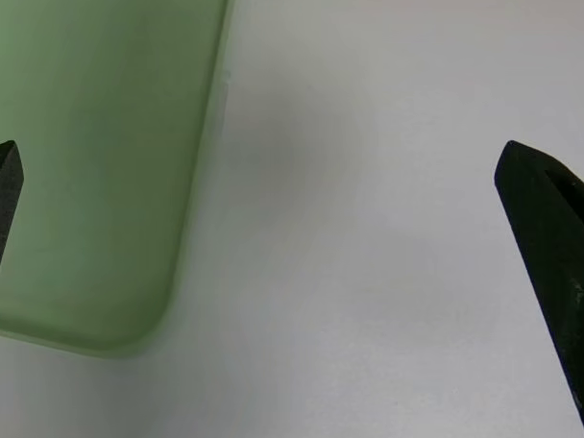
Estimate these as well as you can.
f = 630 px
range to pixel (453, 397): 28 centimeters.
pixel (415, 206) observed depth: 29 centimeters.
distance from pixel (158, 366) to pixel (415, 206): 14 centimeters.
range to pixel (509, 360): 28 centimeters.
